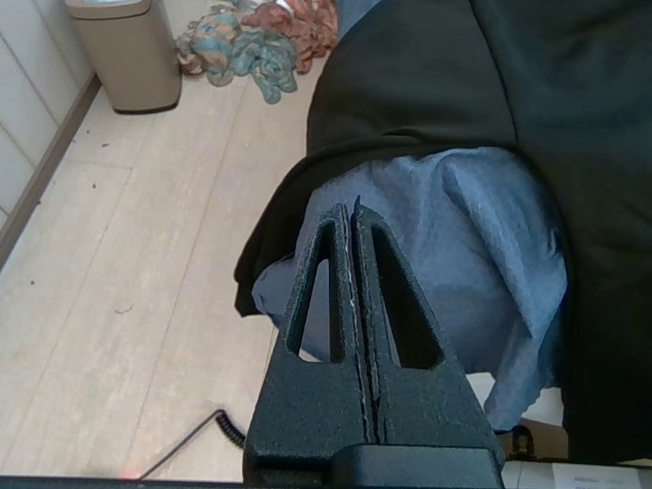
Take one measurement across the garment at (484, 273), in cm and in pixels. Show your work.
Actual size ≈ 20.4 cm
Edge pixels: (363, 164), (558, 340)
Apparent size = sqrt((558 - 363)^2 + (340 - 164)^2) = 263 px
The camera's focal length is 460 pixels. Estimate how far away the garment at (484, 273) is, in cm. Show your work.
Depth = focal length * actual size / apparent size = 460 * 20.4 / 263 = 35.7 cm
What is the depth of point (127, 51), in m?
1.063
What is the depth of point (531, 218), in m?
0.329
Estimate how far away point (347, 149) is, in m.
0.378
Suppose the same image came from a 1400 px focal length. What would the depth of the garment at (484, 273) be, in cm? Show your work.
Depth = focal length * actual size / apparent size = 1400 * 20.4 / 263 = 108.6 cm
